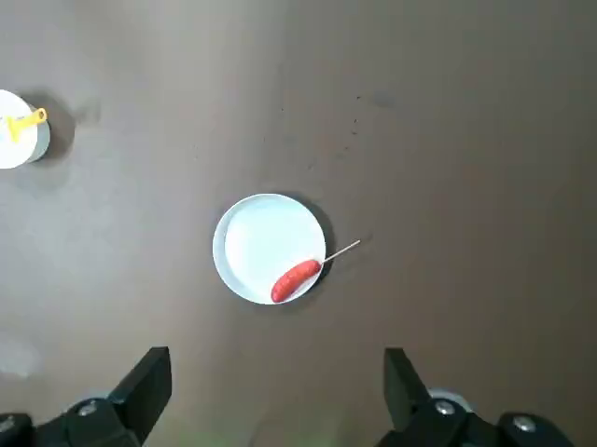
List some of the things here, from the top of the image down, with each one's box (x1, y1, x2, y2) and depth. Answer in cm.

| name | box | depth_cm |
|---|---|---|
| white cup | [0, 89, 50, 169] | 55.6 |
| yellow plastic utensil | [7, 108, 48, 142] | 56.6 |
| white plate | [213, 194, 326, 305] | 59.5 |
| red sausage on stick | [271, 240, 360, 304] | 57.7 |

